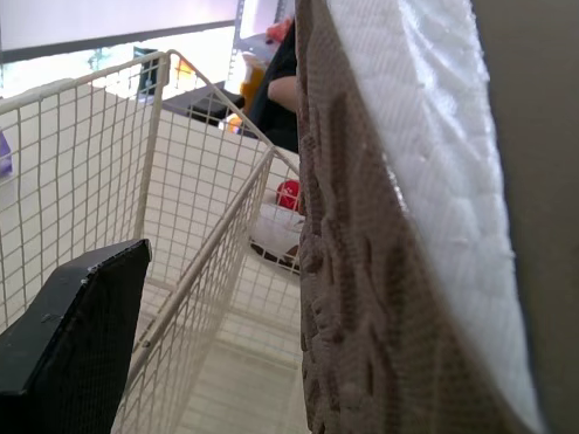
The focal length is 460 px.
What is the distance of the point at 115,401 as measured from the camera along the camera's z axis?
0.080 m

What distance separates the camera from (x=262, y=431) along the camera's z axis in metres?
0.330

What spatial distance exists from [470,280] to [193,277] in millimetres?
150

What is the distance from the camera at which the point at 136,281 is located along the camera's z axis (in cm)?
9.0

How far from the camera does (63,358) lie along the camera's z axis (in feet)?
0.198

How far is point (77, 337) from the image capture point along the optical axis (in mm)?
64

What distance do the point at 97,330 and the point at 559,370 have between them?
0.062 m

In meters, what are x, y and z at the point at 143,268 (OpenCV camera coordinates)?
(-0.030, 0.011, 0.094)

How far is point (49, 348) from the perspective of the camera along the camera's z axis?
0.193 ft

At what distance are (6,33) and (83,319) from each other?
1.082 m

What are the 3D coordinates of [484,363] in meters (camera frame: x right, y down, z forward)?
(0.017, 0.012, 0.040)

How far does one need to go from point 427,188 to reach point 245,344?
1.194 feet

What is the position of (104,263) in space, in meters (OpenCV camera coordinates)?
(-0.031, 0.008, 0.076)

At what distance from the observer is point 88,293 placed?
0.069m

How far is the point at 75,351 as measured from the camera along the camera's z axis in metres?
0.064

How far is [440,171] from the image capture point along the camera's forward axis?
0.155 ft
